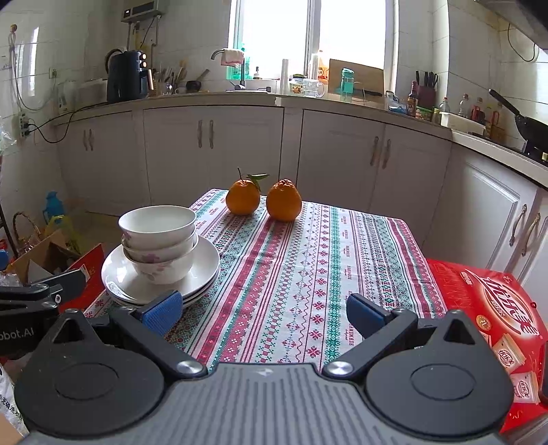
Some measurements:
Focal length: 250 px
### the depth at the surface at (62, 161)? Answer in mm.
The camera is 1356 mm from the surface at (62, 161).

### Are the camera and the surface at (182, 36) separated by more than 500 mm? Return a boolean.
true

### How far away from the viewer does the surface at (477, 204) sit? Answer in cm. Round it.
Somewhere near 75 cm.

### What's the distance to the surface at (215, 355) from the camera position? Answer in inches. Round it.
Roughly 11 in from the viewpoint.

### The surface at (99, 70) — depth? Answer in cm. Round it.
Around 134 cm.

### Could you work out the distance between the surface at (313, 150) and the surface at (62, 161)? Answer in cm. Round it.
Just about 171 cm.

